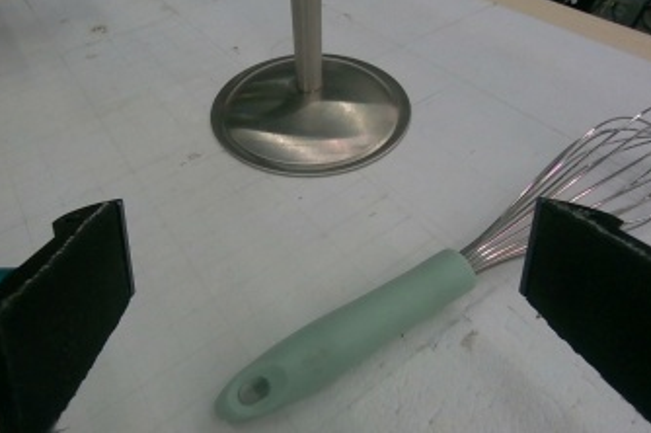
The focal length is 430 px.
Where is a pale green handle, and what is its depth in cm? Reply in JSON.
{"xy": [340, 340], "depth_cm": 17.7}
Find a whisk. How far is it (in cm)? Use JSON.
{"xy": [620, 172], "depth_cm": 25.5}
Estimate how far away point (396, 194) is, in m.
0.26
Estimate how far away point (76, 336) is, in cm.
7.0
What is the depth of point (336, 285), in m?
0.22
